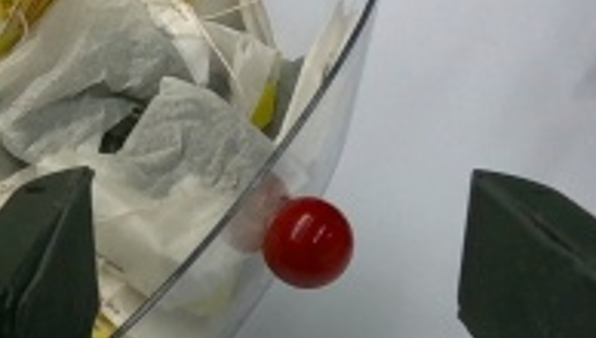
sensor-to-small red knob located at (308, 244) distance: 0.122 m.
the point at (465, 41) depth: 0.333 m.
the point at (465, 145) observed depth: 0.293 m.
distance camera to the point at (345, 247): 0.123 m.
